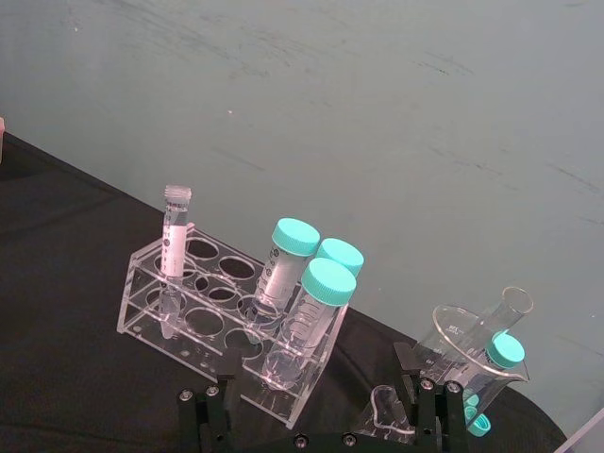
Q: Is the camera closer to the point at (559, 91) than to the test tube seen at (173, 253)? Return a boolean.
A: False
